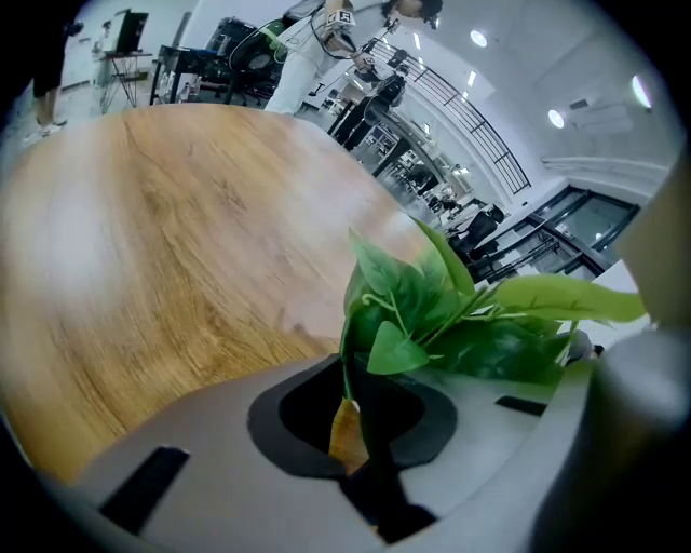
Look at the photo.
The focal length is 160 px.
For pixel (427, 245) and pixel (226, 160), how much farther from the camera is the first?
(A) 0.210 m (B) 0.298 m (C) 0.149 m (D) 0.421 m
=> (D)
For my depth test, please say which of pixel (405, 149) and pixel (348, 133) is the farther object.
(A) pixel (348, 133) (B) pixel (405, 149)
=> (A)
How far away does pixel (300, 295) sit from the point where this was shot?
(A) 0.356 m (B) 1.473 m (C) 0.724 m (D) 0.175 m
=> (D)
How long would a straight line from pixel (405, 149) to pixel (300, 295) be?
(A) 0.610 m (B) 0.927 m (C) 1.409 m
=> (C)
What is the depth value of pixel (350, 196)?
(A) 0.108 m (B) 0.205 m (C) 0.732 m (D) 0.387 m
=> (D)
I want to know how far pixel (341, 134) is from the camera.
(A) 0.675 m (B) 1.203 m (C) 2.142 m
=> (C)
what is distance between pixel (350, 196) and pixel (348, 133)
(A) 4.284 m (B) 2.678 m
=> (B)
